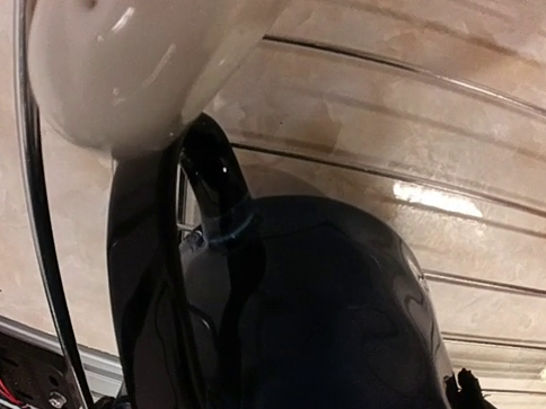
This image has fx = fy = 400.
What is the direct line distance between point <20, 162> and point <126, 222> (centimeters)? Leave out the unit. 11.9
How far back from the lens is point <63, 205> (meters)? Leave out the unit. 0.153
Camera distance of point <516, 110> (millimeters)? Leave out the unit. 116
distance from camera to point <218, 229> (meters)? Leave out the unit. 0.099
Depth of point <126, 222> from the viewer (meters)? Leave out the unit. 0.062
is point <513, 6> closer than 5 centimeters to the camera nope
